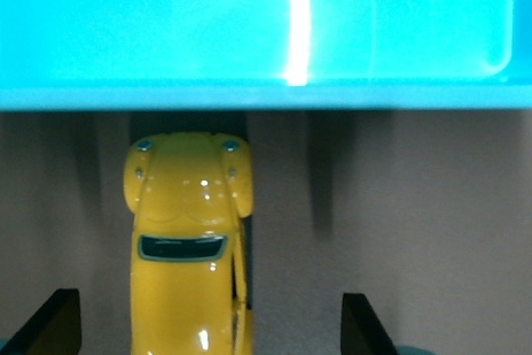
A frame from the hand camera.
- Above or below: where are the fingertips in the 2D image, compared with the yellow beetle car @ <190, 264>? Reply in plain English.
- In the 2D image, the fingertips are below the yellow beetle car @ <190, 264>.
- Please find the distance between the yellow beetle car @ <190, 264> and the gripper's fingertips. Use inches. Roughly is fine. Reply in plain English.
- The Euclidean distance from the gripper fingertips to the yellow beetle car @ <190, 264> is 1 in.
